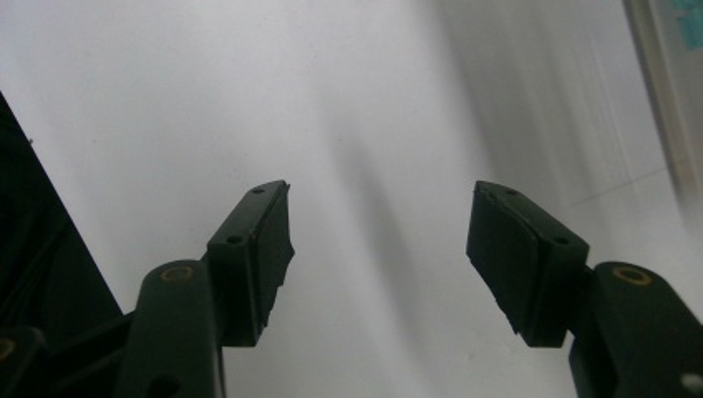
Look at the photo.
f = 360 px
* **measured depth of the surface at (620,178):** 152 millimeters
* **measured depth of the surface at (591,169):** 153 millimeters
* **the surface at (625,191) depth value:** 153 millimeters
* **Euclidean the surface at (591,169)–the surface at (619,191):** 16 millimeters
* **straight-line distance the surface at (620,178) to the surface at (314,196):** 132 millimeters
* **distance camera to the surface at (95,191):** 167 millimeters
